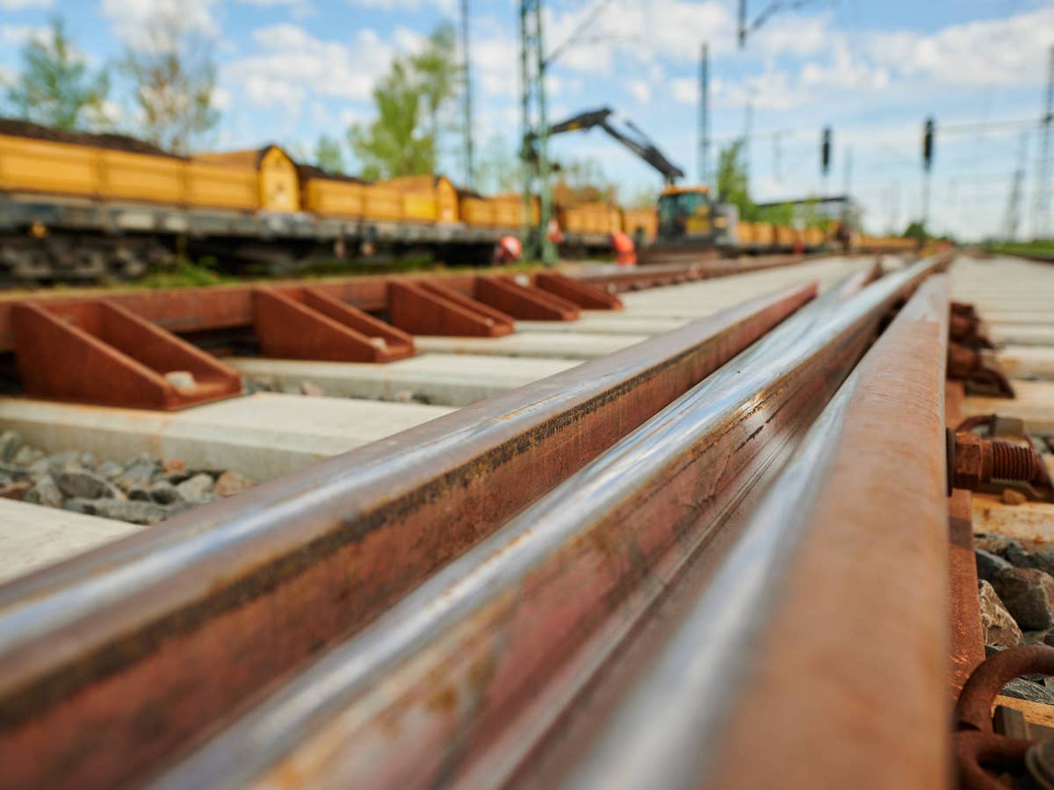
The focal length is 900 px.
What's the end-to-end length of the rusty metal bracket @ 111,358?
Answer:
about 0.36 m
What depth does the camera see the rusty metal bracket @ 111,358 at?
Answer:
about 1.36 m
